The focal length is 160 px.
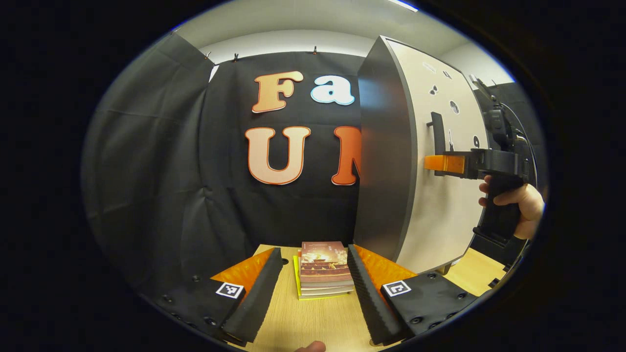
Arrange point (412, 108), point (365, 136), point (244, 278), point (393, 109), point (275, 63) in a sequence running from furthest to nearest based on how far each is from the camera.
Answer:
point (275, 63), point (365, 136), point (393, 109), point (412, 108), point (244, 278)

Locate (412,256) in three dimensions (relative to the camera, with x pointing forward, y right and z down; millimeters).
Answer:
(299, 244, 223)

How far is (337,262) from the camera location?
18.65 inches

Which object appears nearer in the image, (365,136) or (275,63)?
(365,136)

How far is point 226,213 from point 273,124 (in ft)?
1.966

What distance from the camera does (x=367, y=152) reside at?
21.19 inches

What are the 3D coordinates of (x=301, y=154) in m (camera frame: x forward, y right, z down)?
(0.745, -0.067, -0.130)

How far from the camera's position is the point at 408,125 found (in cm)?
27.5

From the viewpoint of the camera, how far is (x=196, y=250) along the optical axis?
1.790ft

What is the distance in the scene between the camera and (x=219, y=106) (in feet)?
2.162

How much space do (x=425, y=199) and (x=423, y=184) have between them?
0.133 ft

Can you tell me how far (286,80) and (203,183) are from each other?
2.525 feet

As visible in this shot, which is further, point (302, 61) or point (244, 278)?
point (302, 61)

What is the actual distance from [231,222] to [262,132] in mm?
586

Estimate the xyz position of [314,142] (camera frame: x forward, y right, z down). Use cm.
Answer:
(74.2, -0.9, -20.0)

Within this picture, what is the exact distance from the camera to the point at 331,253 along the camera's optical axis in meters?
0.540

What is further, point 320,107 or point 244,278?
point 320,107

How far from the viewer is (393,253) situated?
0.305 meters

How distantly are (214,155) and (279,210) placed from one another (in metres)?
0.472

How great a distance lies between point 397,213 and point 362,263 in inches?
10.48

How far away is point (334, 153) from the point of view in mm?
749

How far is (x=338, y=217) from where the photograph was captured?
782mm

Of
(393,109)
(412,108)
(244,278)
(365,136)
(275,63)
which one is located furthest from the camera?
(275,63)
